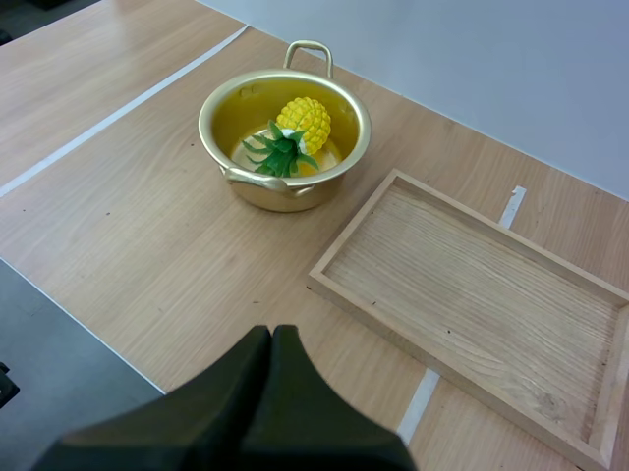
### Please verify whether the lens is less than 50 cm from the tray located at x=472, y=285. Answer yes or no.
Yes.

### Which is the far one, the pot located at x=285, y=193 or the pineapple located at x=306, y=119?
pineapple

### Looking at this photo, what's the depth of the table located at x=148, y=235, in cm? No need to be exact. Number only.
37

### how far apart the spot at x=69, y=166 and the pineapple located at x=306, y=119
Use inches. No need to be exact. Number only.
10

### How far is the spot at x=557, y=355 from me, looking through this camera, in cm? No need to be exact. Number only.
33

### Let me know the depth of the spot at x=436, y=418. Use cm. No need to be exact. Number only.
30

